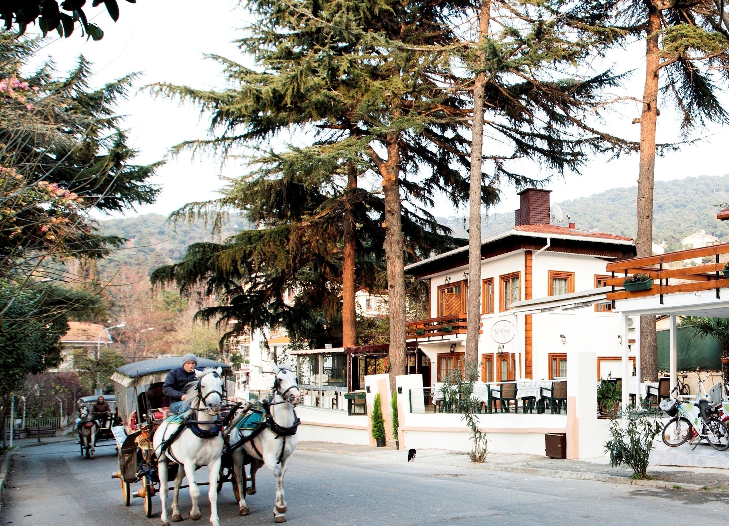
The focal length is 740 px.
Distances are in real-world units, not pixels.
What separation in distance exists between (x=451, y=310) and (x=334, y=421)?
8.20 m

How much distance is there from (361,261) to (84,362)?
33.4 metres

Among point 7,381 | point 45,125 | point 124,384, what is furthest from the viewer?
point 7,381

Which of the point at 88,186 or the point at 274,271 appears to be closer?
the point at 88,186

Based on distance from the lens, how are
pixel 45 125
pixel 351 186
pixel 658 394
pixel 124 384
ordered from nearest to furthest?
1. pixel 45 125
2. pixel 124 384
3. pixel 658 394
4. pixel 351 186

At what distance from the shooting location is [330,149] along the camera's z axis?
2356cm

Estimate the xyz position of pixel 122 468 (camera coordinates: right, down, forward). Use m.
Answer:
(-3.58, 3.04, 10.92)

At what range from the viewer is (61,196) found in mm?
13750

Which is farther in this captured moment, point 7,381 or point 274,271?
point 274,271

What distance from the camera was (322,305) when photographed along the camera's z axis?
107 feet

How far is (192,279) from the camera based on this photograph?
29.1 meters

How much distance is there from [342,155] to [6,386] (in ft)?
42.1

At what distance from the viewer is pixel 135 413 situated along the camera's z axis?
50.3 ft

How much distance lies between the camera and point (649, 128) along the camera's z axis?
21766 millimetres

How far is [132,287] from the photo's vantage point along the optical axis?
242ft

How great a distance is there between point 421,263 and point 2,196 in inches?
948

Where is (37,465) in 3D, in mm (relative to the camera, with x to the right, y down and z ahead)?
(-9820, 6089, 22188)

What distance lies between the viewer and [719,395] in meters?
14.7

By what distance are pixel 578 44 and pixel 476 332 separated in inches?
340

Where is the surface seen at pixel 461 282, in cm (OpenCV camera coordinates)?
(406, 80, 3102)

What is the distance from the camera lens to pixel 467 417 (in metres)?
15.9

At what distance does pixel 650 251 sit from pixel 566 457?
8.08 meters

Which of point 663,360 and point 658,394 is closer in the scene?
point 658,394
